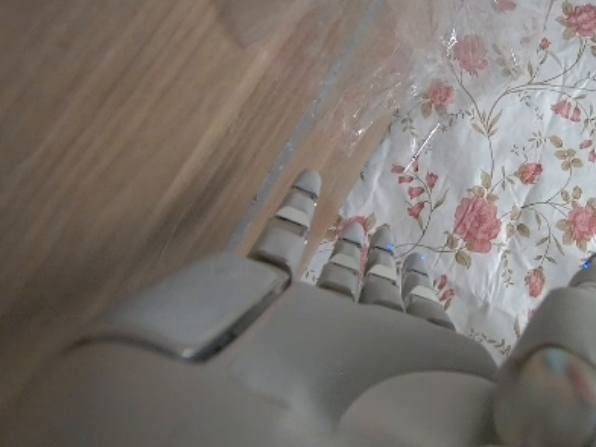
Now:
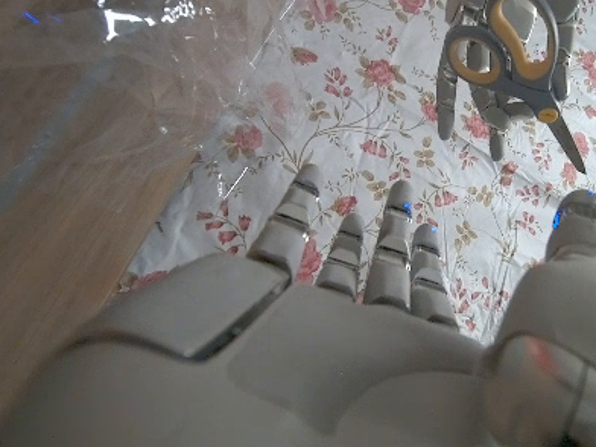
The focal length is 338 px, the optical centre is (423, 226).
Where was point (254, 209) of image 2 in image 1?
[442, 167]
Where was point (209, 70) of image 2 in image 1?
[429, 18]
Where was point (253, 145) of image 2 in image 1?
[445, 101]
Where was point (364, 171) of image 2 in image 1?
[552, 136]
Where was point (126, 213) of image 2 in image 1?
[351, 159]
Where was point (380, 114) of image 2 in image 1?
[579, 70]
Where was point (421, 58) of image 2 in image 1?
out of view
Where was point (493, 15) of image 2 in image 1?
out of view
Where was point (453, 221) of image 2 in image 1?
out of view
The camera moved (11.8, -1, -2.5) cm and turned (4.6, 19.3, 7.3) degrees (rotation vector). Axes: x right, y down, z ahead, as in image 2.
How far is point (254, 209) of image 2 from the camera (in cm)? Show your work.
Match in image 1: (442, 167)
Lens distortion: small
Without the rotation = (442, 167) rotated by (-4.6, -19.3, -7.3) degrees = (320, 198)
Parallax in x = 320 − 254 = 66 px
Pixels from centre = 320 − 423 = -103 px
Depth = (focal length × move right − pixels from centre × move ahead) ÷ parallax = (338 × 11.8 − (-103) × (-2.5)) ÷ 66 = (3988.4 − 257.5) ÷ 66 = 3730.9 ÷ 66 = 56.5 cm
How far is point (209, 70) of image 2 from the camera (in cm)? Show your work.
Match in image 1: (429, 18)
Lens distortion: small, but non-square pixels can throw off triangulation
Depth by eye ≈ 44.9 cm
